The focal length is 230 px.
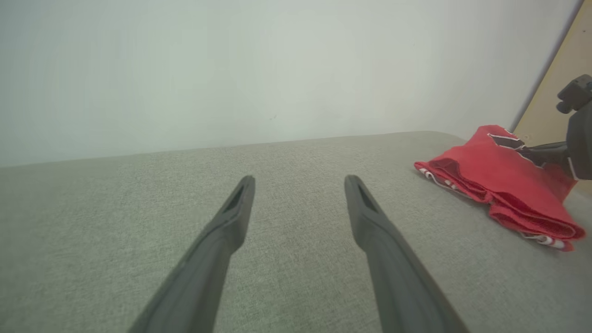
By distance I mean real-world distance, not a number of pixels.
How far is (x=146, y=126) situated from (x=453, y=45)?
34.13 inches

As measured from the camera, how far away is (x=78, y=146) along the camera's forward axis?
1.296 ft

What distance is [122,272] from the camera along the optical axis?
0.484ft

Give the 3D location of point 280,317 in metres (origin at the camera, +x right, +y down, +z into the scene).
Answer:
(-0.010, 0.088, 0.139)

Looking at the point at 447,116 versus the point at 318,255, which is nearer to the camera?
the point at 318,255

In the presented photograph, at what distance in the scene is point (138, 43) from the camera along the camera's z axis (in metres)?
0.366

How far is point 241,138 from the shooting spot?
0.531 metres

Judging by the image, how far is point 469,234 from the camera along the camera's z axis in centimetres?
22.6

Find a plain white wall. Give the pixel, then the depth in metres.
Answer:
(231, 70), 0.451 metres

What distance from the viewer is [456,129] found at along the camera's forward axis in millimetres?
885

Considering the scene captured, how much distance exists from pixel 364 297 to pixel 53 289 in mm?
204

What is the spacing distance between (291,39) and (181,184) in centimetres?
39.5

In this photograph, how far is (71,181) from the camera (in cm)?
22.9

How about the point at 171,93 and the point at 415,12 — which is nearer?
the point at 171,93

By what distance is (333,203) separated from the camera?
0.791 ft

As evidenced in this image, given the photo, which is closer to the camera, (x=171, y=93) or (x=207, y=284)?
(x=207, y=284)

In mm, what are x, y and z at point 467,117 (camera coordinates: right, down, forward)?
(680, -237, 878)

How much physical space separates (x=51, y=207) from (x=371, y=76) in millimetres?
664
